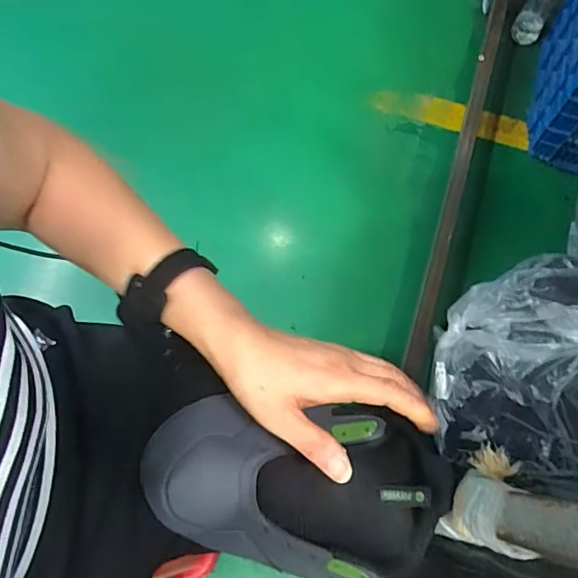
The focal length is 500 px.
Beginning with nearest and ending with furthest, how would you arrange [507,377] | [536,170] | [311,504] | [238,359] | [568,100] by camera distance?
[238,359]
[311,504]
[507,377]
[568,100]
[536,170]

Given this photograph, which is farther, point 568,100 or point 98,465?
point 568,100

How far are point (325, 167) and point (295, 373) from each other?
1.025 meters

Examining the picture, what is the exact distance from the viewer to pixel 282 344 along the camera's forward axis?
1.142 ft

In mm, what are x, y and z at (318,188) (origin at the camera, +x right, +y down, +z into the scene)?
(77, -263, 1306)

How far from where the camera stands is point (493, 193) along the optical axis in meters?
1.149

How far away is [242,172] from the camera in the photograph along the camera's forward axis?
145.5 cm

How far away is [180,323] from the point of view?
0.356 metres

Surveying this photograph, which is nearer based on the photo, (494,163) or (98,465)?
(98,465)

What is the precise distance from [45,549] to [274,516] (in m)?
0.195

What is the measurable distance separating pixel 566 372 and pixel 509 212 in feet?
1.754

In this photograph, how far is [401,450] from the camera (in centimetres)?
40.3

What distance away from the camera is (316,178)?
131.5 centimetres

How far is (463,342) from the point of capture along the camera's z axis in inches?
33.08

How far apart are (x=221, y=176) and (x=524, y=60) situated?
84.7 centimetres

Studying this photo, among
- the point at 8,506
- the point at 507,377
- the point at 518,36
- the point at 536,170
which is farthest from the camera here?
the point at 518,36

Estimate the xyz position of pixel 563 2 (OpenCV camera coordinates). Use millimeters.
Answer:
(609, -636, 1095)

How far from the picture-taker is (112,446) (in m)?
0.435

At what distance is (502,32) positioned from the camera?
1.232 metres

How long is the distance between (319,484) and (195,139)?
129.6cm

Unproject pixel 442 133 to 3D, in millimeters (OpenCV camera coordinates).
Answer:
(342, -346, 1108)

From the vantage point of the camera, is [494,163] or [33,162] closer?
[33,162]

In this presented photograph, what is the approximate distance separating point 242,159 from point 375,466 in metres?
1.190
